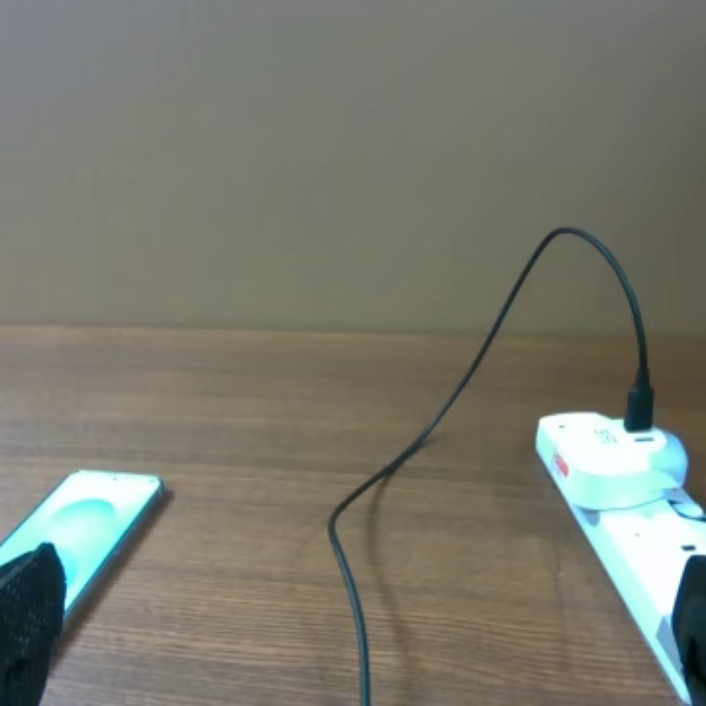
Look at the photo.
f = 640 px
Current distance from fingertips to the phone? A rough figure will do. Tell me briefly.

Measured from the fingertips, the phone is 34 cm away.

